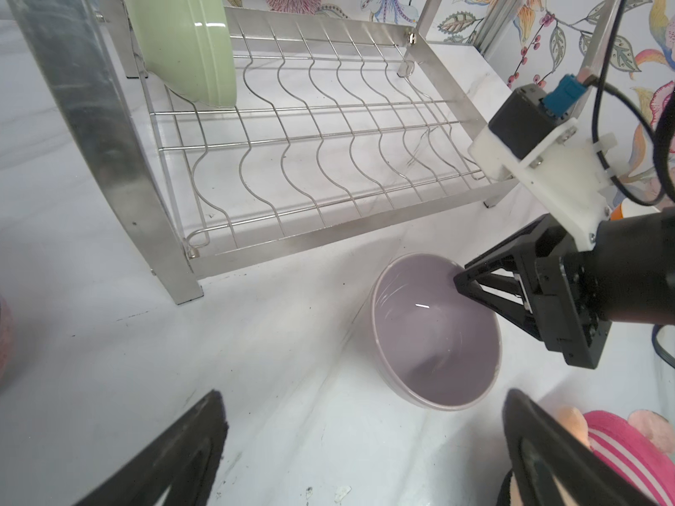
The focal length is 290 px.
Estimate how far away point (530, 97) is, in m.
0.163
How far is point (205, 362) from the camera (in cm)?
21.8
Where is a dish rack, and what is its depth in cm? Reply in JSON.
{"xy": [95, 130], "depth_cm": 11.0}
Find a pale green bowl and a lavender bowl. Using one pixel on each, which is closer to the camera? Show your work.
Pale green bowl: pixel (188, 48), depth ≈ 22.1 cm
Lavender bowl: pixel (438, 333), depth ≈ 27.5 cm
Depths: 22.1 < 27.5
Closer to the camera: pale green bowl
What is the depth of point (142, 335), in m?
0.214
